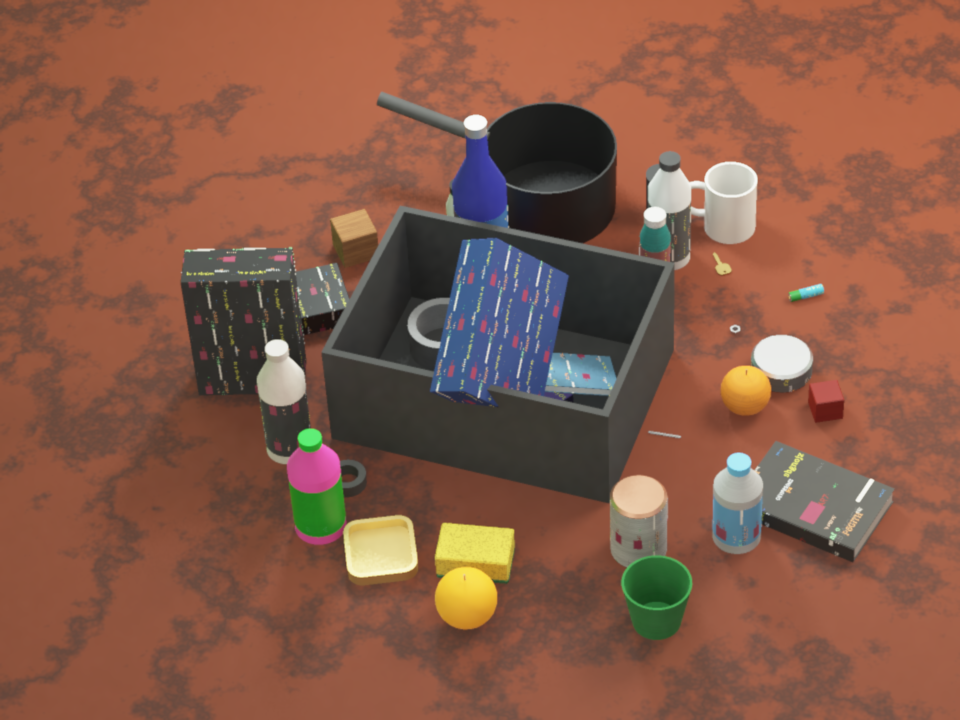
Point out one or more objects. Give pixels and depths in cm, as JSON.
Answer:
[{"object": "bottle", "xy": [316, 490], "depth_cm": 369.7}]

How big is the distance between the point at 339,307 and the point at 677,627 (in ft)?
2.40

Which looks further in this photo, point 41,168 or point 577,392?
point 41,168

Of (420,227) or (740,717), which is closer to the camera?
(740,717)

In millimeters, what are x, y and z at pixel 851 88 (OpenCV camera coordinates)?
(571, -417, 4371)

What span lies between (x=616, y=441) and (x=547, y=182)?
2.022 feet

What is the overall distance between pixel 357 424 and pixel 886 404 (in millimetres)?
726

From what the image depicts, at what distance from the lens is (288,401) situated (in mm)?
3790

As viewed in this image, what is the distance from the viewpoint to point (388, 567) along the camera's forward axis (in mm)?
3737

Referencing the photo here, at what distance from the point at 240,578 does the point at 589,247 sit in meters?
0.66

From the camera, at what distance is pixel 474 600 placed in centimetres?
361.4

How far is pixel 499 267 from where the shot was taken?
3745mm

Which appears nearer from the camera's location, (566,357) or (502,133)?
(566,357)

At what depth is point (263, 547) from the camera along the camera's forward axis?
12.384 feet

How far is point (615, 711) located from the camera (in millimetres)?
3562

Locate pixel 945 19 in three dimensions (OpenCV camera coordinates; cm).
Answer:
(73.3, -53.6, 447.7)

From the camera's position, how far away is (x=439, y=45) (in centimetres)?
448.5

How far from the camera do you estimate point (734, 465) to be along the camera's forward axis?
3646mm
